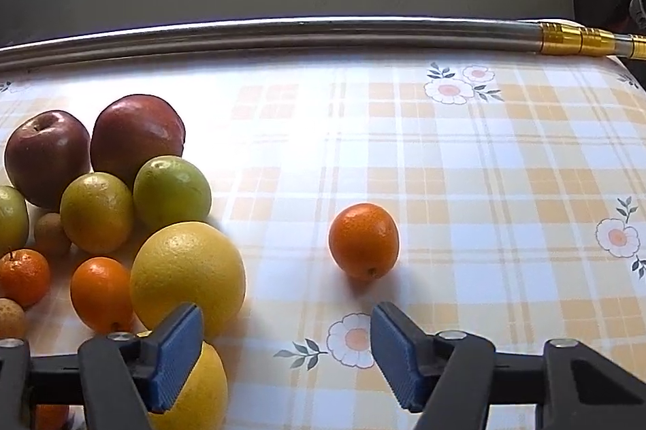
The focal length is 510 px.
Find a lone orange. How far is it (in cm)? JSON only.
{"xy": [363, 241], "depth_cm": 24.5}
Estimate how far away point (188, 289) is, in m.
0.215
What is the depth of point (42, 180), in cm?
30.1
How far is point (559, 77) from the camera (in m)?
0.378
